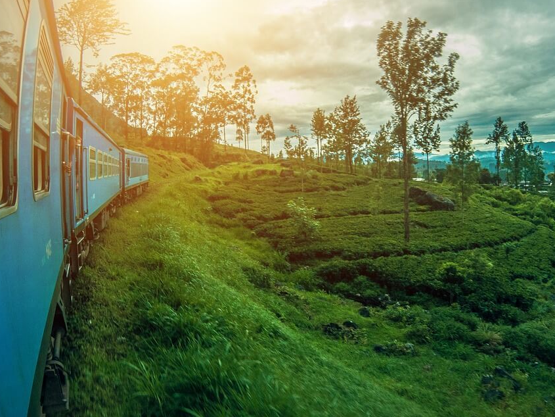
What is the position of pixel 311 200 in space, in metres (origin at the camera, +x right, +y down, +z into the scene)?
(2.71, -0.70, 31.33)

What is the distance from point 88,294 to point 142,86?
141ft

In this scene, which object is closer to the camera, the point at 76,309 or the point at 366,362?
the point at 76,309

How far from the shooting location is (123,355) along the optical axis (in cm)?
496

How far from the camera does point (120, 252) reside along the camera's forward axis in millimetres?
9410

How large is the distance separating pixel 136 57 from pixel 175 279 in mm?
39122

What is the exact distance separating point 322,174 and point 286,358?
4506cm

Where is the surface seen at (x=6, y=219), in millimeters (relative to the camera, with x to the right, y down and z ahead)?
(-1414, 51, 2180)

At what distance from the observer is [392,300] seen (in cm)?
1314

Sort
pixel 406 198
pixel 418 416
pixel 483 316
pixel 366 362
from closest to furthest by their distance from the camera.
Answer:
pixel 418 416 → pixel 366 362 → pixel 483 316 → pixel 406 198

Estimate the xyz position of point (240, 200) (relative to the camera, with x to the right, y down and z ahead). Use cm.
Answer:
(-254, -58, 2782)

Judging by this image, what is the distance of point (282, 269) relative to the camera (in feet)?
50.3

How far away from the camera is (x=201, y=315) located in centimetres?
592

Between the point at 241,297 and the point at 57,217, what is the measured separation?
444 centimetres

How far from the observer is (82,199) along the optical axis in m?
8.00

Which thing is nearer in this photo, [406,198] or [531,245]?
[406,198]

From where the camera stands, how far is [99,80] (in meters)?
40.1

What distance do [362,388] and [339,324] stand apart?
13.9 ft

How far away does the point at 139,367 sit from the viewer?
452cm

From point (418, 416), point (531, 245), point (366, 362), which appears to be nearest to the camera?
point (418, 416)

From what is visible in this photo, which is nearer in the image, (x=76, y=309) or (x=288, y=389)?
(x=288, y=389)

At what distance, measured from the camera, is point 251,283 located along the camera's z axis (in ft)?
38.6

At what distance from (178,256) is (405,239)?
12.9 meters
